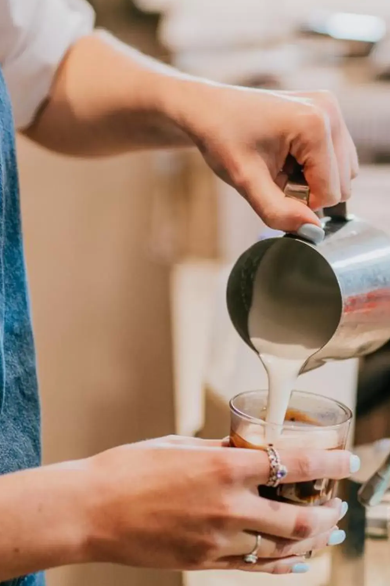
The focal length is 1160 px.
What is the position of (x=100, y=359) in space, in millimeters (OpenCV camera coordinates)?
(-251, 176, 3123)

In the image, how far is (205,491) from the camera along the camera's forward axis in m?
0.73

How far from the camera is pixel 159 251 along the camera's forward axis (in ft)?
8.02

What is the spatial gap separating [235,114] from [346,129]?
0.32 ft

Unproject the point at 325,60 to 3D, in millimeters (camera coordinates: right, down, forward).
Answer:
(285, -507, 2496)

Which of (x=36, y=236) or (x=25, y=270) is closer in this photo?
(x=25, y=270)

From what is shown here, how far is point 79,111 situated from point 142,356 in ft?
6.73

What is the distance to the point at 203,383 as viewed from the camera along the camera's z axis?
1.27m

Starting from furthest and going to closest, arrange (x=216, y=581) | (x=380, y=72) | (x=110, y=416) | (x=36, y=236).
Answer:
1. (x=36, y=236)
2. (x=110, y=416)
3. (x=380, y=72)
4. (x=216, y=581)

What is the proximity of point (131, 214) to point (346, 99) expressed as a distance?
1.82 metres

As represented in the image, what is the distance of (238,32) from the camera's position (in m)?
2.56

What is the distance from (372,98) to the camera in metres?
2.21

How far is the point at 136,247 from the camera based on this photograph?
11.9ft

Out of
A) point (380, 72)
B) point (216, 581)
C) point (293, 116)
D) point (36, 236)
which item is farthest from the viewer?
point (36, 236)

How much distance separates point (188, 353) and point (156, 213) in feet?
4.25

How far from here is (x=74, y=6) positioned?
1.17 m

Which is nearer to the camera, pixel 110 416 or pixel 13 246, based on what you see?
pixel 13 246

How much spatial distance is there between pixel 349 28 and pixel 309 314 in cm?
179

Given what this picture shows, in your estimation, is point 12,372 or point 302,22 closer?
point 12,372

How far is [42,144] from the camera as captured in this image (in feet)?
3.90

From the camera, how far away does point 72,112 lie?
1.12 metres

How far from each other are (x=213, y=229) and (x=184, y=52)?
22.1 inches

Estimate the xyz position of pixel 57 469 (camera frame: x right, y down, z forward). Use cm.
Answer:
(-9, 11, 74)
